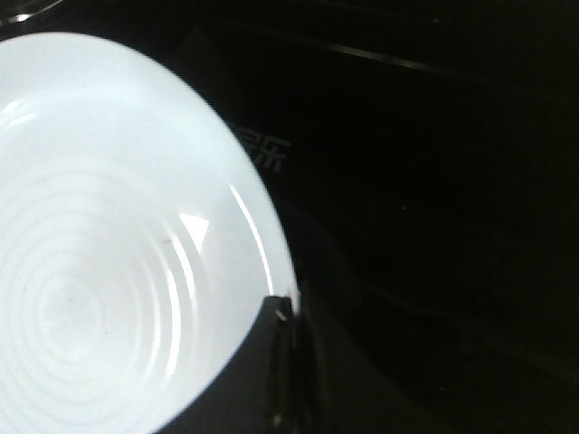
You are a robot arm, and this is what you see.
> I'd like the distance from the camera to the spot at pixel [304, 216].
The spot at pixel [304, 216] appears at a camera distance of 7.5 inches.
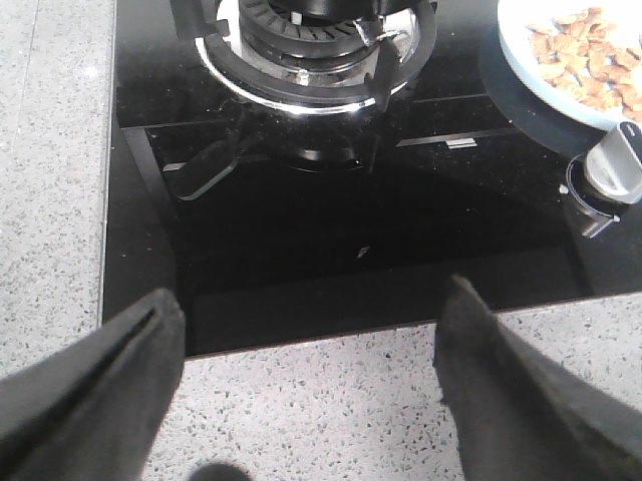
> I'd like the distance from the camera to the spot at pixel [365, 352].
The spot at pixel [365, 352] appears at a camera distance of 10.3 inches.
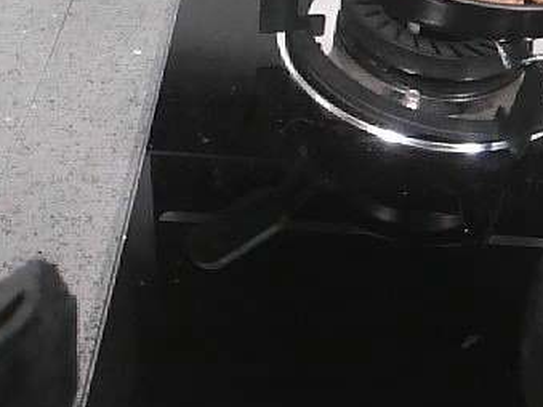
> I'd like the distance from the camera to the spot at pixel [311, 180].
The spot at pixel [311, 180] appears at a camera distance of 14.7 inches.
